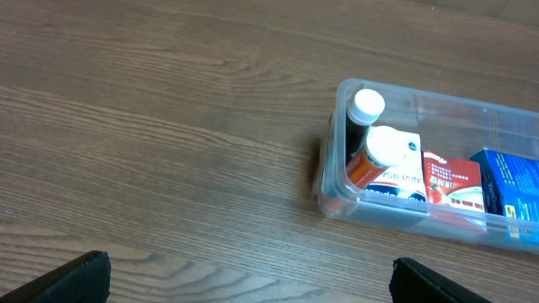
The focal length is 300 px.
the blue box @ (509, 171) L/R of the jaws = Right
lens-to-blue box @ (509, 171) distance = 35.2 cm
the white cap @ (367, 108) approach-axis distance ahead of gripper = 19.7 cm
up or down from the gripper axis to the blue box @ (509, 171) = Down
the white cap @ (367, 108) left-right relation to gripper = Right
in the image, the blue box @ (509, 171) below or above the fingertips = Above
